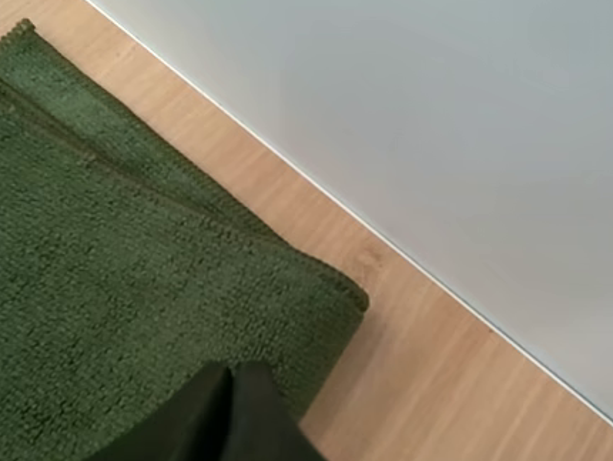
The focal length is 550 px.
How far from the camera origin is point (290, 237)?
0.198 metres

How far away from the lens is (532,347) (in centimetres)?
18.5

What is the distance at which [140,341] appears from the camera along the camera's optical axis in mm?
162

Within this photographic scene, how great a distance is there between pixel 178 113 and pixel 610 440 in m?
0.190

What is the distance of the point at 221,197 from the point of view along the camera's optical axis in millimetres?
199

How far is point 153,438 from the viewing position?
7.7cm

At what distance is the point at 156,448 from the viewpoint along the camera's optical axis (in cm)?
7.4

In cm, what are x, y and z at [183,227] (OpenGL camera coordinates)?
(-3.9, 0.1, -17.6)

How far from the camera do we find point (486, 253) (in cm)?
17.2

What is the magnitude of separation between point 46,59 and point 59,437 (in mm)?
147

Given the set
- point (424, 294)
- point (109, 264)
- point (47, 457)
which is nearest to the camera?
point (47, 457)

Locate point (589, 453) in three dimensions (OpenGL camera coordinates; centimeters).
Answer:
(9.1, -7.1, -17.6)

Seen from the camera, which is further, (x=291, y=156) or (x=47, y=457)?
(x=291, y=156)

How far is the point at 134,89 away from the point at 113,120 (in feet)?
0.054

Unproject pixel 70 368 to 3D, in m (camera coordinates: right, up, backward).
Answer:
(-0.068, -0.040, -0.158)

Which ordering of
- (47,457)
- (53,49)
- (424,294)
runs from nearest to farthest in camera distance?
(47,457) → (424,294) → (53,49)

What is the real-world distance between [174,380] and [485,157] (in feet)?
0.348

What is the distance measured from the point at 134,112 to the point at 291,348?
112 millimetres

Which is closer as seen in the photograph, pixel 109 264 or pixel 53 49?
pixel 109 264

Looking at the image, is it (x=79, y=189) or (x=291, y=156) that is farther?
(x=291, y=156)

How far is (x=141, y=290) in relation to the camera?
0.551 ft

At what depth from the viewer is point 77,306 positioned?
0.540 feet

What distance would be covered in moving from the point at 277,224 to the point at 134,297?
2.24 inches
